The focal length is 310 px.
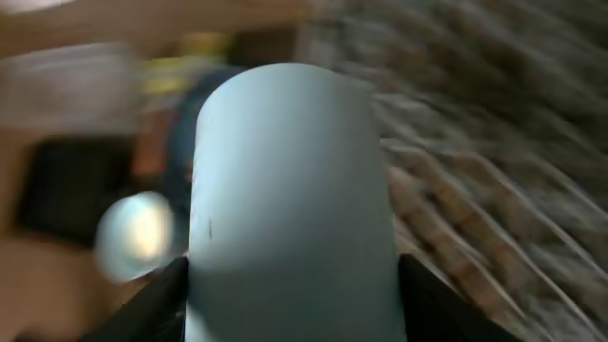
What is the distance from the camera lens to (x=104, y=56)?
1.677 ft

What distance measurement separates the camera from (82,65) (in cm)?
57.1

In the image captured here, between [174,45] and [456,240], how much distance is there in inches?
21.54

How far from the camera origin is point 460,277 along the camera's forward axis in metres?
0.312

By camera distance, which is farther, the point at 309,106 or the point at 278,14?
the point at 278,14

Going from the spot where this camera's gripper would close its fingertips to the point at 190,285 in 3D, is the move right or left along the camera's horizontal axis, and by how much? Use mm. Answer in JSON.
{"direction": "left", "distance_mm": 30}

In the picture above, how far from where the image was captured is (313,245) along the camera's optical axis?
75mm

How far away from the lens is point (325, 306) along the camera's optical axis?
0.072 meters

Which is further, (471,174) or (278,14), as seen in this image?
(278,14)

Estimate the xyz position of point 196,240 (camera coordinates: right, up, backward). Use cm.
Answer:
(-2.9, -2.0, -8.6)

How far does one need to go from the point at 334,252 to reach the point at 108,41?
75.9 cm

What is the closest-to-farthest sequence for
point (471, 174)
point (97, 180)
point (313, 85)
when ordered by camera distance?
point (313, 85) → point (471, 174) → point (97, 180)

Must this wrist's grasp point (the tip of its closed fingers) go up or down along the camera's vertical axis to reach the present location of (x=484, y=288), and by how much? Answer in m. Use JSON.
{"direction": "down", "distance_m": 0.082}

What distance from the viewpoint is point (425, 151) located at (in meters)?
0.346

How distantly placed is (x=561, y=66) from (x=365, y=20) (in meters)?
0.223

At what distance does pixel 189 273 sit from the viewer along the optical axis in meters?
0.087

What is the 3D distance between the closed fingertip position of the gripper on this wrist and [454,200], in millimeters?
285

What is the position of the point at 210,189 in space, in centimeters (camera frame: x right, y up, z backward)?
(-2.6, -0.6, -8.7)

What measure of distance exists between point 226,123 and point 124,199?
17.90 inches

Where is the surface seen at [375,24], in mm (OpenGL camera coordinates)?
(97, 188, -398)

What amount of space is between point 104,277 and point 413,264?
22.55 inches

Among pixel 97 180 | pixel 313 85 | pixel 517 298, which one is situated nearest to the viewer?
pixel 313 85

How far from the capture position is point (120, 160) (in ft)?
1.760

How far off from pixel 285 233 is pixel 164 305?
0.033 m

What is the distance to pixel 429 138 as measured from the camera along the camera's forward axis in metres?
0.345

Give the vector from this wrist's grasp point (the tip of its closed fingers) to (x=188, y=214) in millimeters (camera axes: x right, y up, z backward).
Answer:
(-171, -33, -373)

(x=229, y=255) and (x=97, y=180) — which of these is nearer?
(x=229, y=255)
